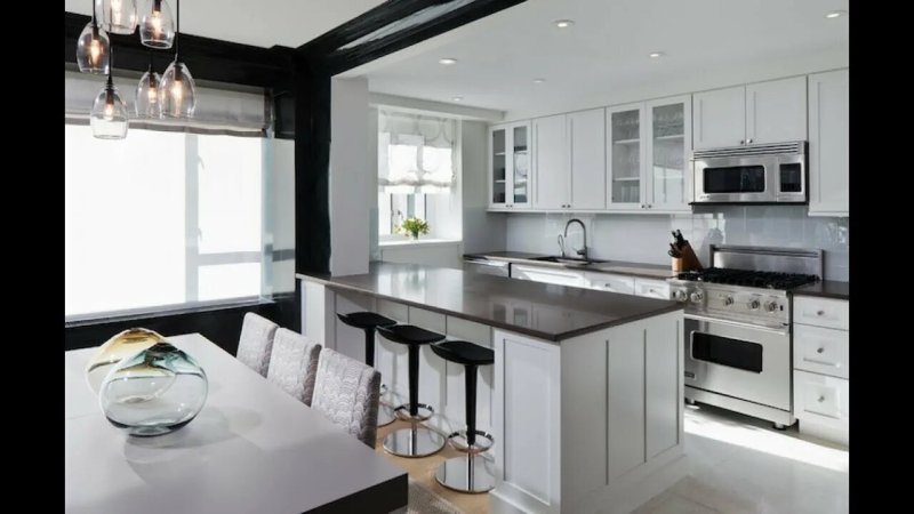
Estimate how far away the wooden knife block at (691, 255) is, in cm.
430.9
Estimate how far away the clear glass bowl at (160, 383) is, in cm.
164.6
